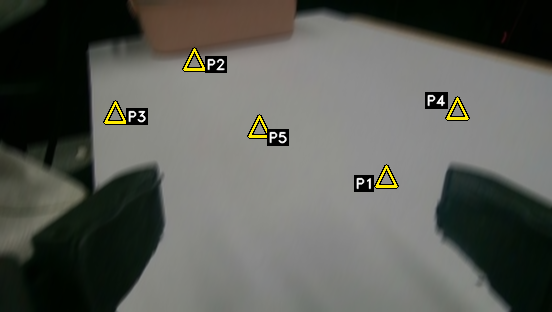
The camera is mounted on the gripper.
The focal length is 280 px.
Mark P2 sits 0.41 metres from the camera.
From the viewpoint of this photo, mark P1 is 0.21 metres away.
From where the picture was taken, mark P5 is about 0.26 metres away.
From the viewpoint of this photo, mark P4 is 0.29 metres away.
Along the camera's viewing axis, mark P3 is 0.28 metres out.
